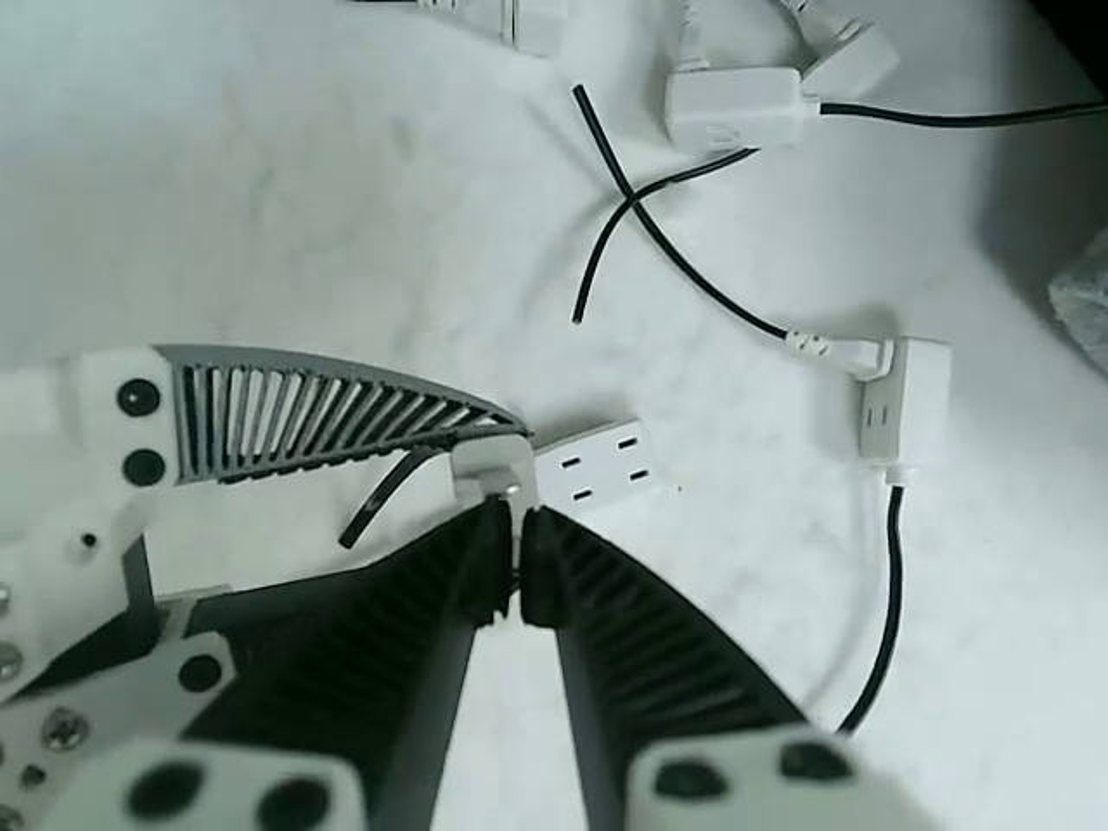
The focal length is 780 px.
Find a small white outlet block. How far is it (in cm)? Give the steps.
Pixel: (598, 470)
Endpoints: (581, 434), (606, 502)
Span in the image = sqrt((606 - 581)^2 + (502 - 434)^2) = 72 px
Actual span: about 2.7 cm
Depth = focal length * actual span / span in the image = 780 * 2.7 / 72 = 29.2 cm
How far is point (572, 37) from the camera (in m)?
0.32
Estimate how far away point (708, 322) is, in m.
0.31
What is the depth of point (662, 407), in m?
0.30
